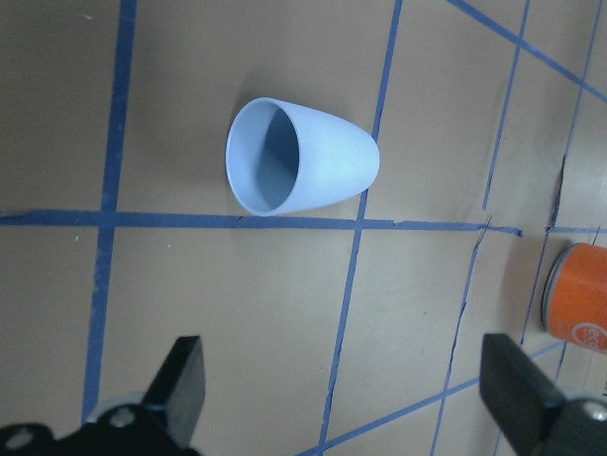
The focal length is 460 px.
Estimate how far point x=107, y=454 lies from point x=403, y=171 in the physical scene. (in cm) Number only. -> 40.4
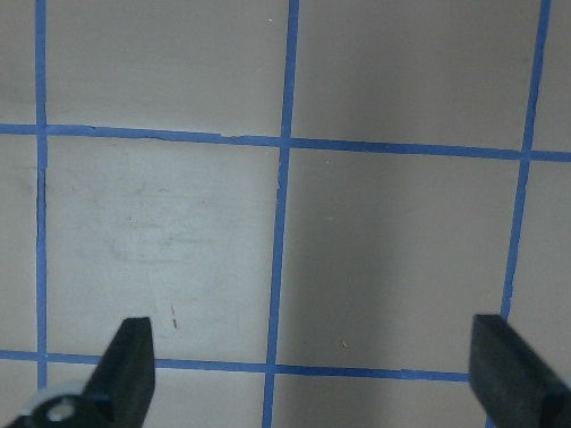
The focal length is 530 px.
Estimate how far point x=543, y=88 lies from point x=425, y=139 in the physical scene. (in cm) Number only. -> 12.7
